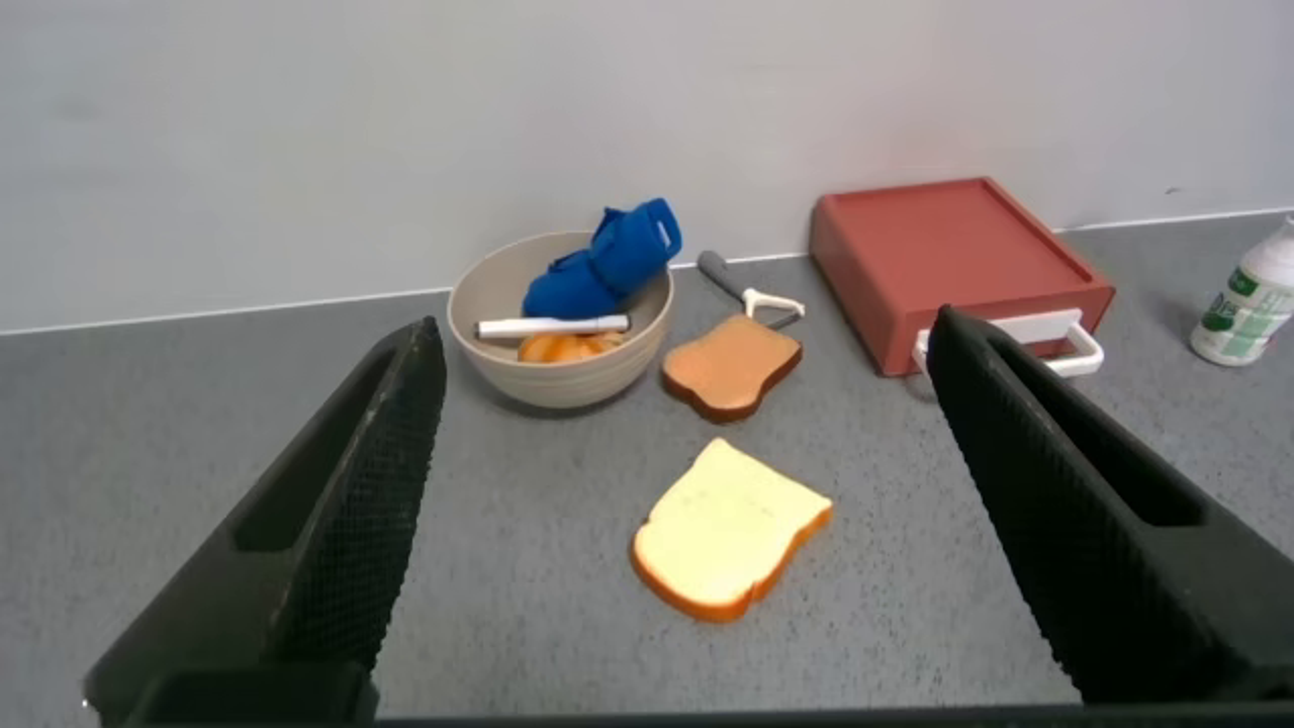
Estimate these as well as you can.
In reality, the pale bread slice is 10.3 cm wide.
